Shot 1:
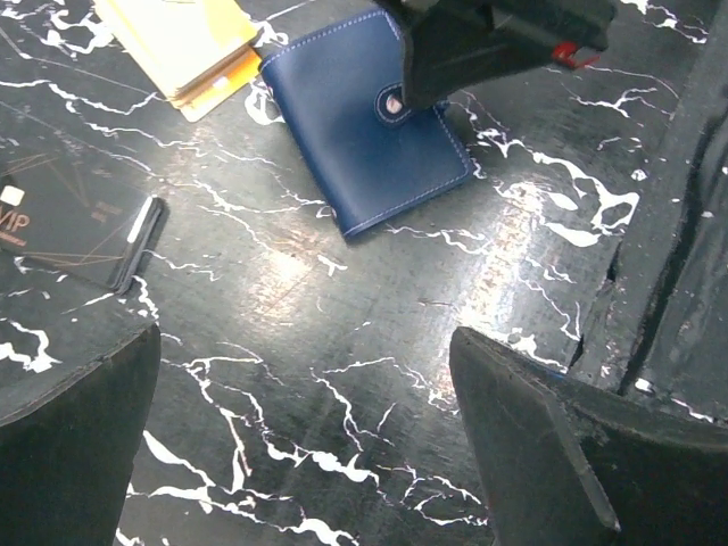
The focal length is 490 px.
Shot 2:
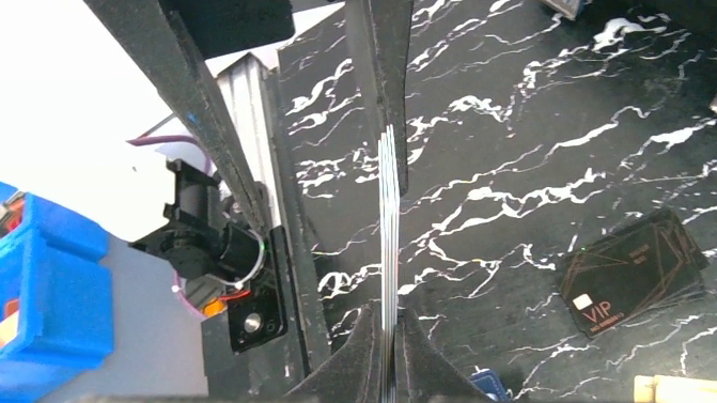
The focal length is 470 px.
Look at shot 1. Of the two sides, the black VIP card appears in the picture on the left.
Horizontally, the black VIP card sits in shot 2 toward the right.
